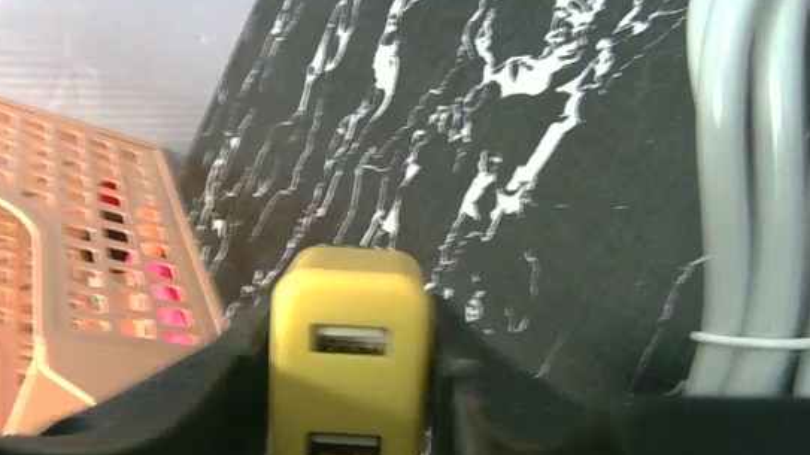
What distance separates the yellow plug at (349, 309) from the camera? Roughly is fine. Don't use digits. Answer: eleven centimetres
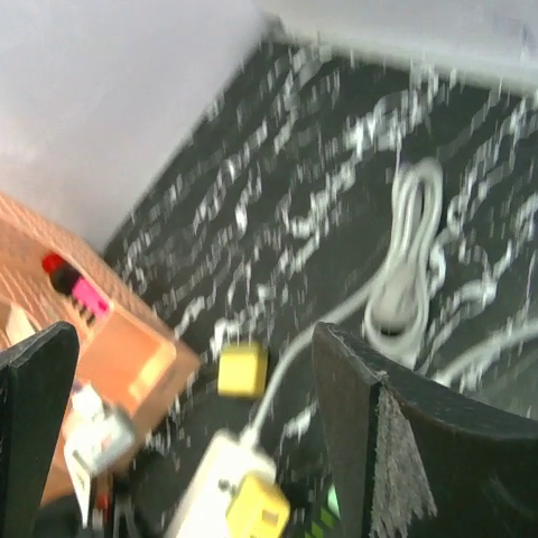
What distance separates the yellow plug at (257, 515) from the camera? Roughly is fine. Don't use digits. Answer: thirty-two centimetres
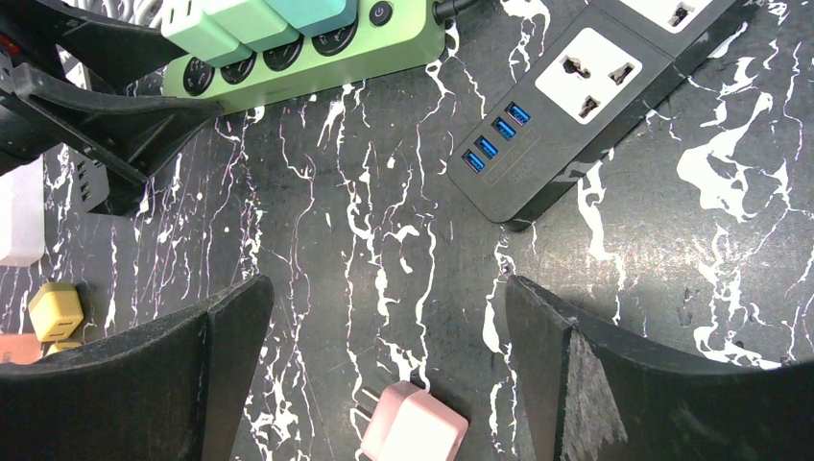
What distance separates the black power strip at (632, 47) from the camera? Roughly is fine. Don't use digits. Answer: eighteen centimetres
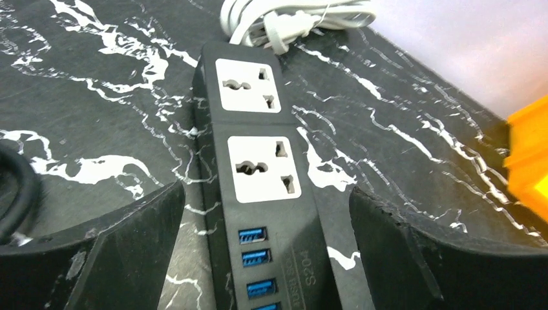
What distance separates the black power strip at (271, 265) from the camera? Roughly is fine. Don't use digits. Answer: twelve centimetres
